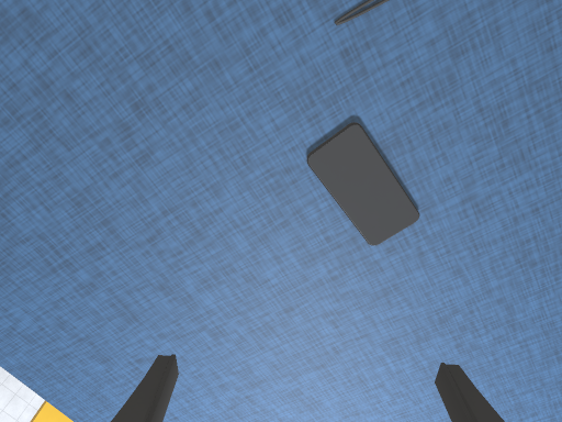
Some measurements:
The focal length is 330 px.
Question: Given the phone at <362, 185> and the surface at <313, 396>, return the one closer to the camera.
Answer: The phone at <362, 185>

Question: Estimate how far from the lens the surface at <179, 401> is.
Answer: 22.8 inches

Question: How much further from the lens than the surface at <558, 68> is the surface at <99, 343>?
Answer: 6.7 inches

Question: Where along the depth axis is the surface at <403, 345>, counting from the camera?
Answer: 20.5 inches

Question: Estimate depth: the surface at <497, 136>.
Answer: 15.1 inches

Question: Along the viewing direction, how far away is the surface at <433, 97>?
Answer: 14.4 inches

Question: Next, the distance between the surface at <497, 136> and the phone at <362, 185>.
Answer: 6.3 inches

